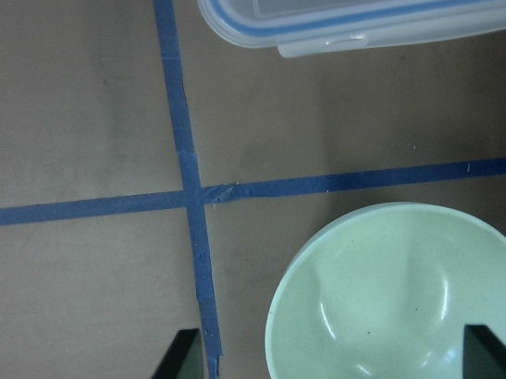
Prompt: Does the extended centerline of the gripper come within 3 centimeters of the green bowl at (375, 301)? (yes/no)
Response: No

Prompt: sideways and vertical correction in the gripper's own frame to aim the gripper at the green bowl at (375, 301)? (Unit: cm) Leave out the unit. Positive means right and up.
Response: [3.4, -2.6]

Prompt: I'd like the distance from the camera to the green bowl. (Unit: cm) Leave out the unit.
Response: 25.8

